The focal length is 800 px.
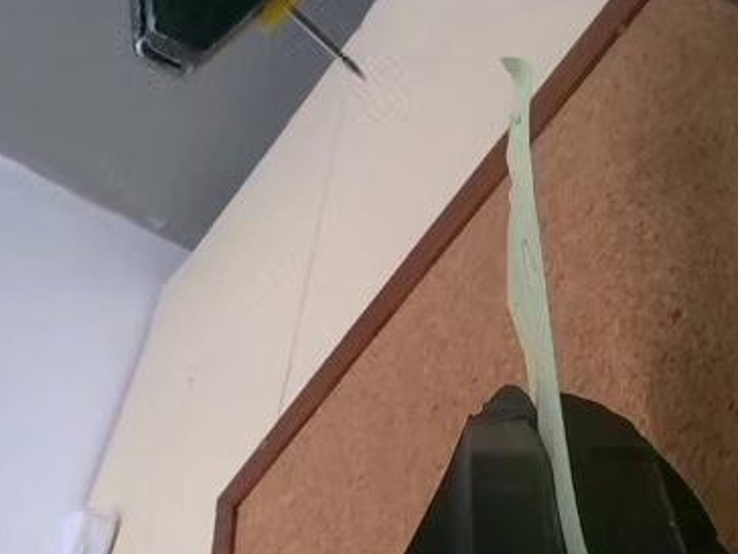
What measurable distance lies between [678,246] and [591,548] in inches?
4.75

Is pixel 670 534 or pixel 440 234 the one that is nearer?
pixel 670 534

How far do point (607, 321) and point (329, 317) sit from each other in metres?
0.216

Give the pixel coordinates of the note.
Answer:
[532, 297]

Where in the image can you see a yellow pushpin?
(307, 29)

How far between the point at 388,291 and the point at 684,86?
5.45 inches

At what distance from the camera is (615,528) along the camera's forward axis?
0.210 feet

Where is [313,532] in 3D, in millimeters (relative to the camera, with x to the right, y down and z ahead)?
(-18, 85, 263)

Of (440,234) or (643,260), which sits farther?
(440,234)

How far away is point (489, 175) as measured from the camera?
0.273 meters

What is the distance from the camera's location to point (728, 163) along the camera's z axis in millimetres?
167

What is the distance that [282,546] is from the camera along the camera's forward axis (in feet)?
0.919

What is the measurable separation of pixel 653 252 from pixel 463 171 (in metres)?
0.148

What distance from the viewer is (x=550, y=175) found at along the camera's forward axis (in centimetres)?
23.8

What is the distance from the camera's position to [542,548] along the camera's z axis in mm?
63

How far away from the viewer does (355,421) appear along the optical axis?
27.7 cm

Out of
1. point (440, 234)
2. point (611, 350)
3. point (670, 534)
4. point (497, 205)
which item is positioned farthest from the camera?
point (440, 234)

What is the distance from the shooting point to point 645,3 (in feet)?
0.784

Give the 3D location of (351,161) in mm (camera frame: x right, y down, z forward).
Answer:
(-9, -68, 484)
